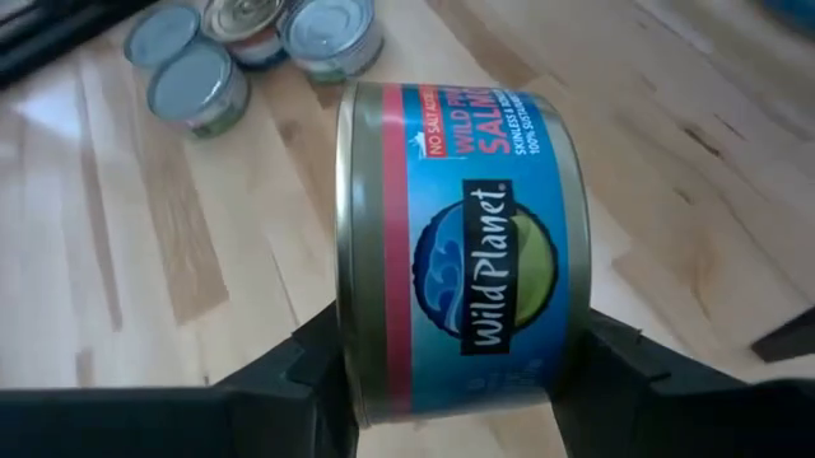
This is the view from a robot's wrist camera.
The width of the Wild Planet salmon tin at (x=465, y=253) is 4.6 cm.
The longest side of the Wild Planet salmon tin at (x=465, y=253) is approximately 6.8 cm.
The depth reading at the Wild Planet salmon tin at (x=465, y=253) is 7.2 cm.
